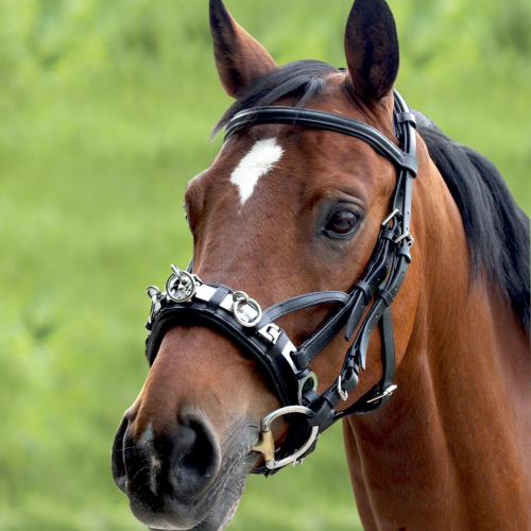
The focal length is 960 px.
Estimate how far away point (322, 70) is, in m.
1.485
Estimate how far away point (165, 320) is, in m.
1.285
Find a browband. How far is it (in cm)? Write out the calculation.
Pixel: (328, 125)
Edges: (239, 113), (415, 157)
Apparent span = sqrt((415 - 239)^2 + (157 - 113)^2) = 181 px
Actual span ≈ 26.0 cm
Distance = focal length * actual span / apparent span = 960 * 26.0 / 181 = 137.9 cm
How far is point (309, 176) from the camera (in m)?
1.318
